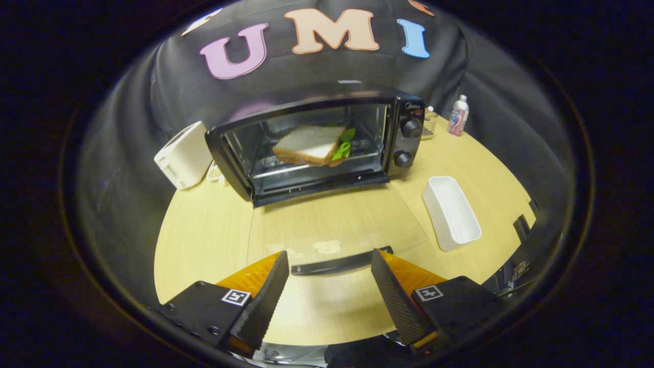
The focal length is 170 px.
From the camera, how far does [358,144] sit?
13.58 inches

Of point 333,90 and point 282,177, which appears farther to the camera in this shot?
point 282,177

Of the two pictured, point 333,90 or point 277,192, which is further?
point 277,192

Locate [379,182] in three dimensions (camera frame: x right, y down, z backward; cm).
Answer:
(9.3, -1.9, -30.9)

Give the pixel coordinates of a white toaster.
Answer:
(184, 153)

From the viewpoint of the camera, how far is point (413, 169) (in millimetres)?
361

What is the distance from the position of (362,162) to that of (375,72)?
0.571 m

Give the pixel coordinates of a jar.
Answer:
[430, 122]

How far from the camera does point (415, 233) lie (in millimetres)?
246

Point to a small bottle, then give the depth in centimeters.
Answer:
(458, 115), 40.0 centimeters

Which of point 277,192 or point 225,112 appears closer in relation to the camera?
point 277,192

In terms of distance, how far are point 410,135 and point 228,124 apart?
0.892ft

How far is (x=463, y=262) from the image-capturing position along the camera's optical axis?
0.182 metres

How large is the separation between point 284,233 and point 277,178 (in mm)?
128

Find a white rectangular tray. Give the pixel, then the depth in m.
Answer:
(450, 212), 0.258 m

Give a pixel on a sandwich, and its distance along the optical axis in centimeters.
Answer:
(309, 144), 27.2 centimeters

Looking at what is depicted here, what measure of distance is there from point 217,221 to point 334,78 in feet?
2.305

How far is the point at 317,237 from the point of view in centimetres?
26.3

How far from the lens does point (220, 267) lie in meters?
0.218

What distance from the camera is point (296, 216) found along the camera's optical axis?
29.9 centimetres

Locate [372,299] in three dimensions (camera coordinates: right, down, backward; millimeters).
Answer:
(56, 165, -173)

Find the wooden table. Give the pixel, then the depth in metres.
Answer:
(204, 240), 0.262 metres

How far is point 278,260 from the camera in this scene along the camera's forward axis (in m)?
0.120
